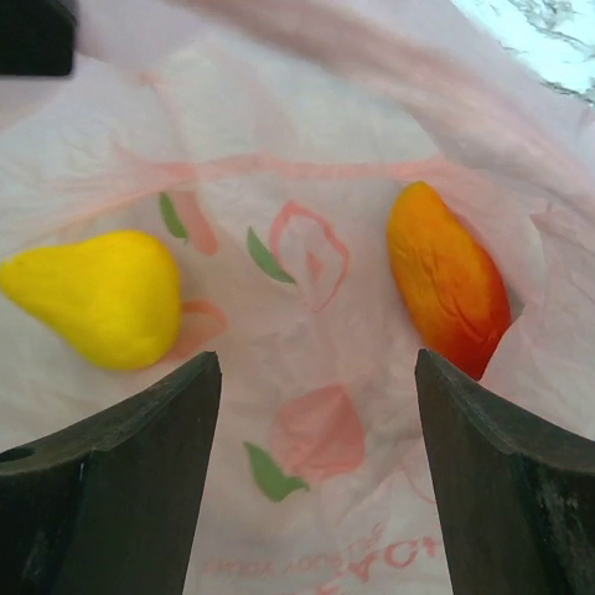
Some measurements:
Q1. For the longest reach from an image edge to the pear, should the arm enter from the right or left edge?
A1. Right

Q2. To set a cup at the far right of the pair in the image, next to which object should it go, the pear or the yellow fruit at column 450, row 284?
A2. The yellow fruit

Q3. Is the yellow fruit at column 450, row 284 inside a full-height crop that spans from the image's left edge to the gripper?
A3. No

